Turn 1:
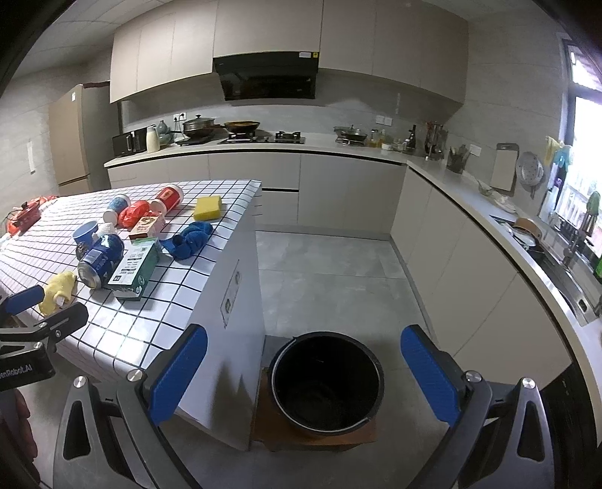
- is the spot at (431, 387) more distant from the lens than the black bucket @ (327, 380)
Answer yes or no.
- no
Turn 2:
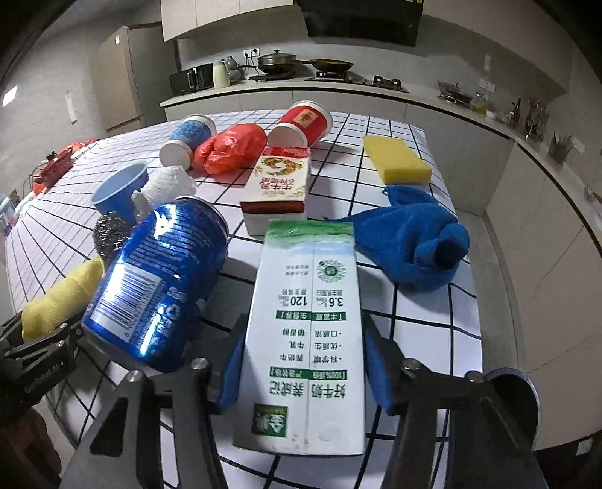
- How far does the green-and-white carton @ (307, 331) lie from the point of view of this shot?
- Maybe 3.9 in.
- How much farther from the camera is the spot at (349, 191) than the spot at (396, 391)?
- Close to 6.4 in.
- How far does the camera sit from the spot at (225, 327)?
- That's 5.4 in.
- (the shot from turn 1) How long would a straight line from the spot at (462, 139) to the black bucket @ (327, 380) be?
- Straight line: 84.1 in.
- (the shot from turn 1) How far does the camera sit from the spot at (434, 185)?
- Roughly 49.7 in.
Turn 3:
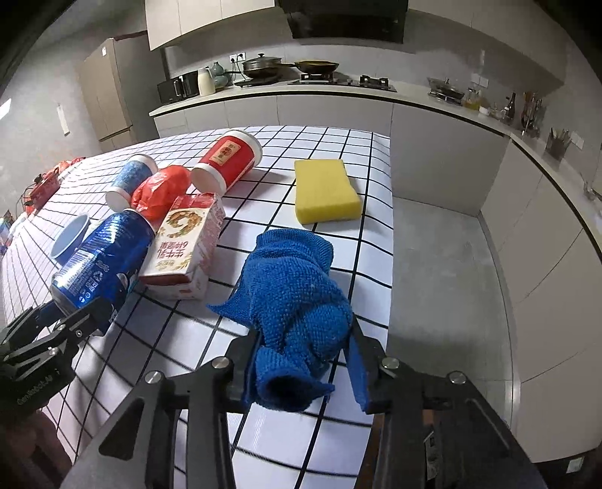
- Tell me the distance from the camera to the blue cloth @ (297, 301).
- Close to 4.0 in.
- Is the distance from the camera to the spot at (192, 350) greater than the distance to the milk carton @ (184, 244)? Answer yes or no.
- no
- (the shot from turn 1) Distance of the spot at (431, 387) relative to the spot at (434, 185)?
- I get 59.9 in.
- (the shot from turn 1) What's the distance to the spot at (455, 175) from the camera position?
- 56.8 in.
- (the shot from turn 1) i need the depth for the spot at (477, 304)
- About 31.9 in from the camera.
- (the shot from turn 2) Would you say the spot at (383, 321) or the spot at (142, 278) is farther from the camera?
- The spot at (383, 321) lies farther out.
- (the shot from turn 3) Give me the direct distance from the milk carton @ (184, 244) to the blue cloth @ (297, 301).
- 4.7 in or so.
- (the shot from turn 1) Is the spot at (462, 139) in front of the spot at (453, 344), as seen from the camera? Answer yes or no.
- no
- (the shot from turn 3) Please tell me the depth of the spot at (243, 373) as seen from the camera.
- About 2.8 in.
